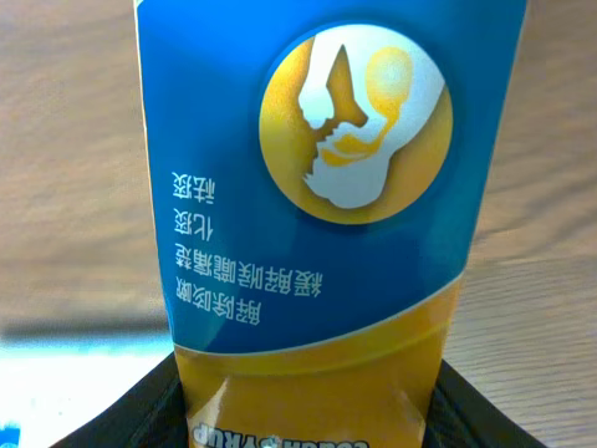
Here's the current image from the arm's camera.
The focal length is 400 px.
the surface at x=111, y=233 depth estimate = 30.8 cm
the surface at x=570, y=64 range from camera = 24.1 cm
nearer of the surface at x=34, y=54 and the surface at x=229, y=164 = The surface at x=229, y=164
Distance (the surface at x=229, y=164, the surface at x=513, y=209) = 24.4 cm
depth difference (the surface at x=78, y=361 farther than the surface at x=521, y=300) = 6.5 cm
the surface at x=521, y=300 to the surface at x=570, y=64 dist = 15.0 cm
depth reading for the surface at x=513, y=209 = 25.5 cm
